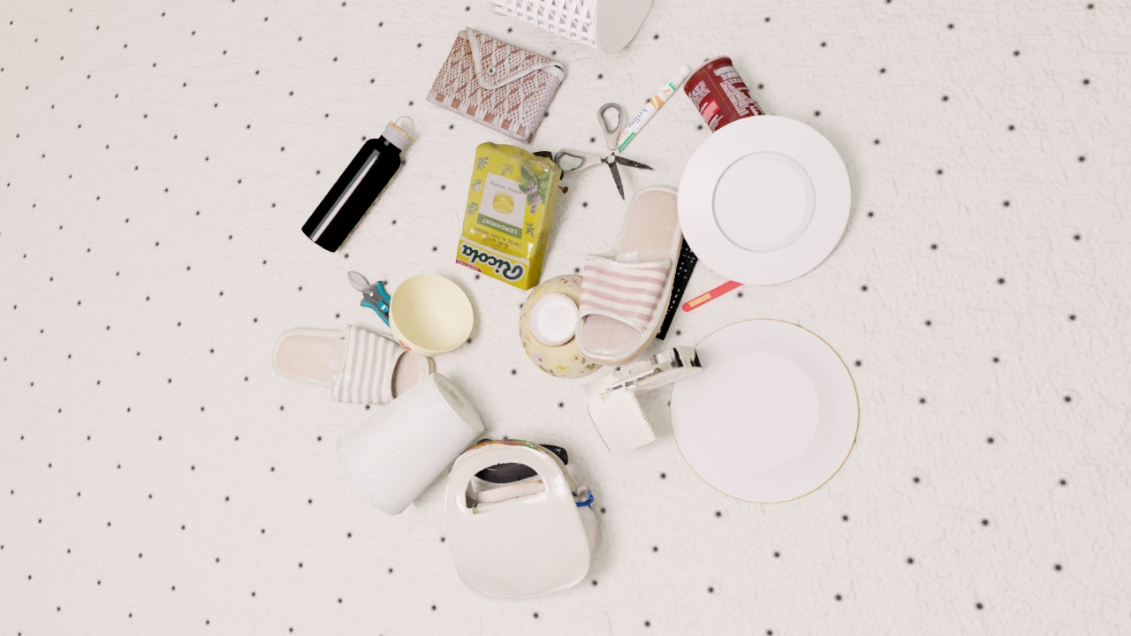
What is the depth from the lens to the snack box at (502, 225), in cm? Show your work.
Edges: (520, 147), (492, 278)
Real size parallel to the image plane ≈ 18.1 cm
Size in pixels = √((520 - 492)² + (278 - 147)²) = 134 px
Focal length ≈ 810 px
Depth = focal length · real size / size in pixels = 810 · 18.1 / 134 = 109.4 cm
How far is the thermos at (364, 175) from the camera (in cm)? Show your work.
Edges: (410, 118), (316, 243)
Real size parallel to the image plane ≈ 23.4 cm
Size in pixels = √((410 - 316)² + (243 - 118)²) = 156 px
Depth = focal length · real size / size in pixels = 810 · 23.4 / 156 = 121.5 cm
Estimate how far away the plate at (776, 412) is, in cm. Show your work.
Edges: (669, 410), (859, 410)
Real size parallel to the image plane ≈ 23.6 cm
Size in pixels = 859 - 669 = 190 px
Depth = focal length · real size / size in pixels = 810 · 23.6 / 190 = 100.6 cm
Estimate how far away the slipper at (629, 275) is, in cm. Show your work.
Edges: (648, 186), (610, 365)
Real size parallel to the image plane ≈ 23.3 cm
Size in pixels = √((648 - 610)² + (365 - 186)²) = 183 px
Depth = focal length · real size / size in pixels = 810 · 23.3 / 183 = 103.1 cm
